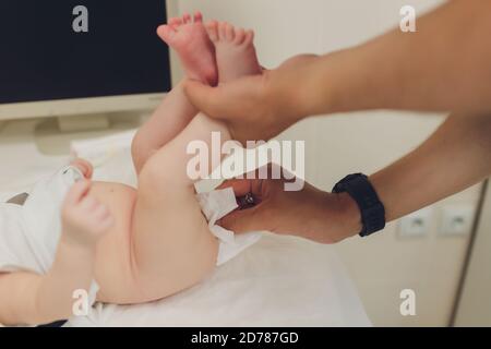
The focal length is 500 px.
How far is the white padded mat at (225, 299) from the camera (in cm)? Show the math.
Endpoints: (67, 324), (370, 324)
Actual size: about 36.4 cm
Size in pixels = 370 - 67 = 303 px
Depth = focal length * actual size / size in pixels = 500 * 36.4 / 303 = 60.1 cm
